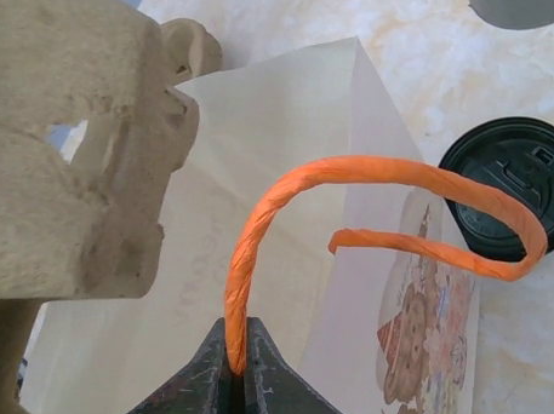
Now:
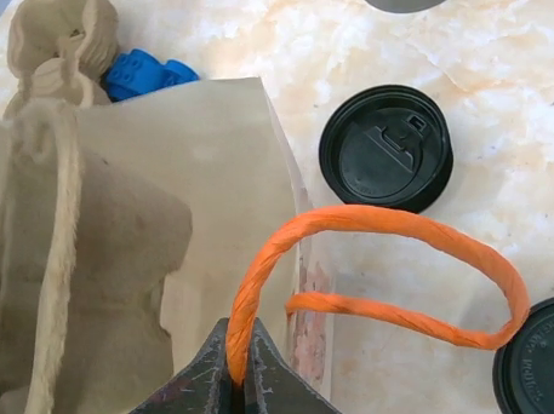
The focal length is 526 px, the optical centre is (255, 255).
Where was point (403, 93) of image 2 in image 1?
[527, 125]
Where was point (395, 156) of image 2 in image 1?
[520, 194]
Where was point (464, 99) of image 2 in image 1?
out of view
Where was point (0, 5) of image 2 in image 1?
hidden
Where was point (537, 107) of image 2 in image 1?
out of view
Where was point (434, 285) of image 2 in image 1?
out of view
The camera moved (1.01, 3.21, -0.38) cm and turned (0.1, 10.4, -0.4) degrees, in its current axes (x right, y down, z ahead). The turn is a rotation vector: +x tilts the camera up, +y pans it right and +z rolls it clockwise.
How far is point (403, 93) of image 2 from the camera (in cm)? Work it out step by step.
In image 1: (527, 125)
Lens distortion: small
Without the rotation = (527, 125) rotated by (-0.1, -10.4, 0.4) degrees = (416, 137)
Disparity in y = 137 − 93 = 44 px
Pixels from centre = 137 − 255 = -118 px
Depth = (focal length × move down − pixels from centre × move ahead) ÷ disparity = (526 × 3.21 − (-118) × (-0.38)) ÷ 44 = (1688.46 − 44.84) ÷ 44 = 1643.62 ÷ 44 = 37.4 cm
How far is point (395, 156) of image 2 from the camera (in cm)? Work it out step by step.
In image 1: (520, 194)
Lens distortion: small
Without the rotation = (520, 194) rotated by (-0.1, -10.4, 0.4) degrees = (410, 201)
Disparity in y = 201 − 156 = 45 px
Pixels from centre = 201 − 255 = -54 px
Depth = (focal length × move down − pixels from centre × move ahead) ÷ disparity = (526 × 3.21 − (-54) × (-0.38)) ÷ 45 = (1688.46 − 20.52) ÷ 45 = 1667.94 ÷ 45 = 37.1 cm
